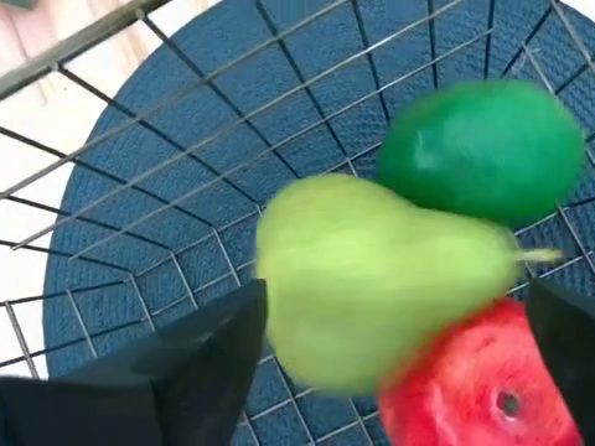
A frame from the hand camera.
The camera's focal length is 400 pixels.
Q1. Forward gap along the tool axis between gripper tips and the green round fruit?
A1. 4.3 cm.

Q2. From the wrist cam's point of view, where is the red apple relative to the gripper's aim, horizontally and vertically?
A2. Right 2.8 cm, down 4.3 cm.

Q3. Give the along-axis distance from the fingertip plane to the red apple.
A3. 0.7 cm.

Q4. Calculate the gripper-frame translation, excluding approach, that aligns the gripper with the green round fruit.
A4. Right 3.3 cm, up 2.8 cm.

